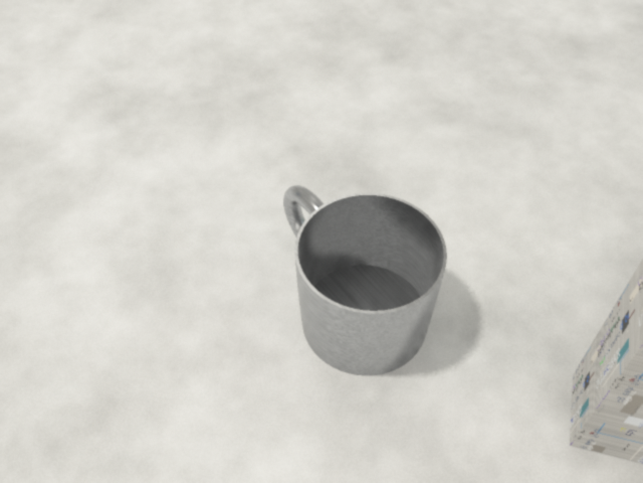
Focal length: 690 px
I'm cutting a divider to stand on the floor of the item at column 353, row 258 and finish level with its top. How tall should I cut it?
61 mm
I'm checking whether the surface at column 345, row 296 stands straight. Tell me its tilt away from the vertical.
90 degrees
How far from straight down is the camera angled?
38 degrees
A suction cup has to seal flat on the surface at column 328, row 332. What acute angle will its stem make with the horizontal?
2 degrees
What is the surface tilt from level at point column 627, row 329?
90 degrees
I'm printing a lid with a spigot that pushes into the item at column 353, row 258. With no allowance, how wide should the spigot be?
73 mm
